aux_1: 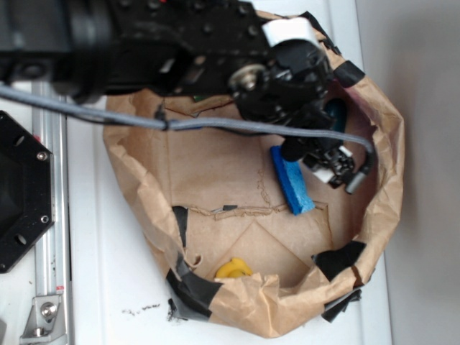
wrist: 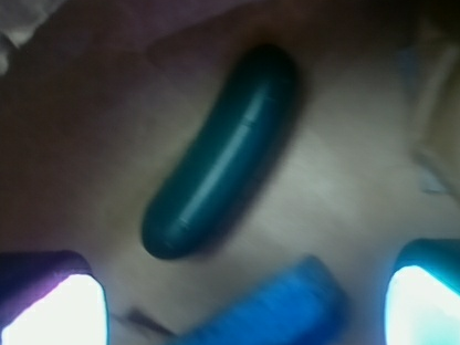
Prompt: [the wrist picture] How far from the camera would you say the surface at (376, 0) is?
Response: 11.7 cm

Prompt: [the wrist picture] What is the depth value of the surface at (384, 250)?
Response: 11.1 cm

